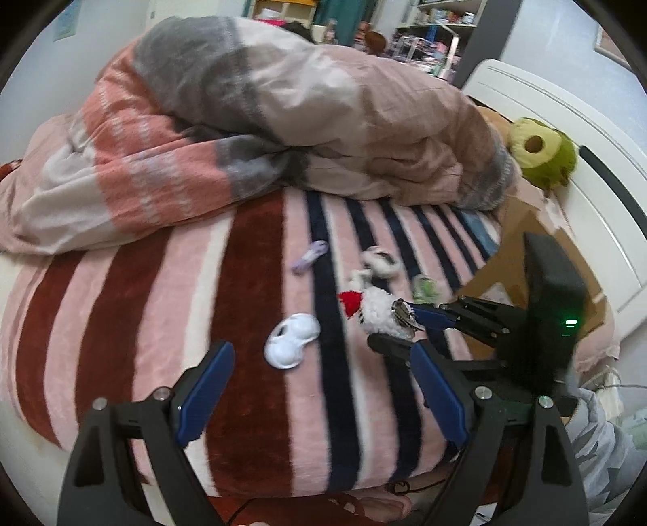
### What would you say the width of the white case is?
3.4 cm

